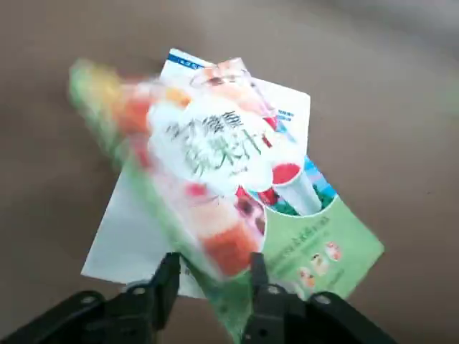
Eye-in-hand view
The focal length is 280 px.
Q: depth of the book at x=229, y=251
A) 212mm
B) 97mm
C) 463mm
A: A
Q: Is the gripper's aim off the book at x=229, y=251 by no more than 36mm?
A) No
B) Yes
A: B
